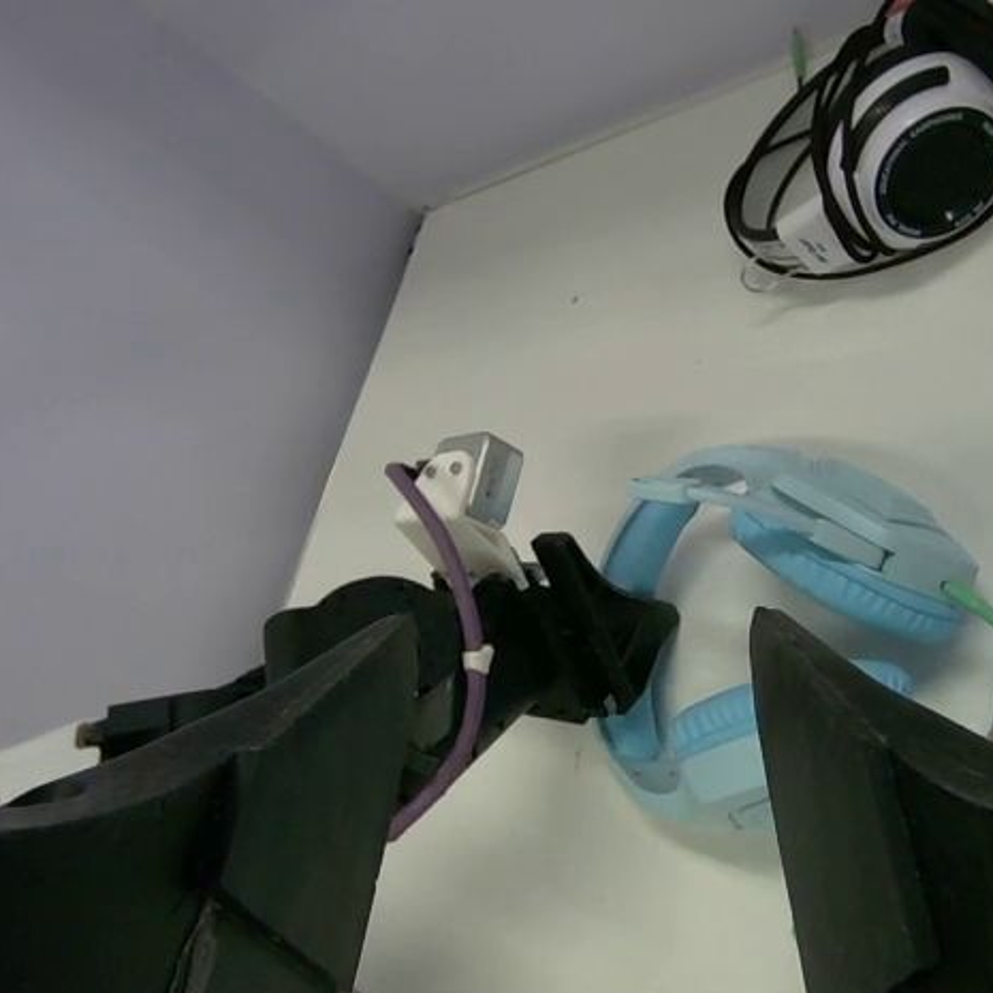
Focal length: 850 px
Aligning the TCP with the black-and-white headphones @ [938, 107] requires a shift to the right.
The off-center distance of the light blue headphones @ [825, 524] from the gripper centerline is 9 centimetres to the right.
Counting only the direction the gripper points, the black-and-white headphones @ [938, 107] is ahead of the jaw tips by 32 centimetres.
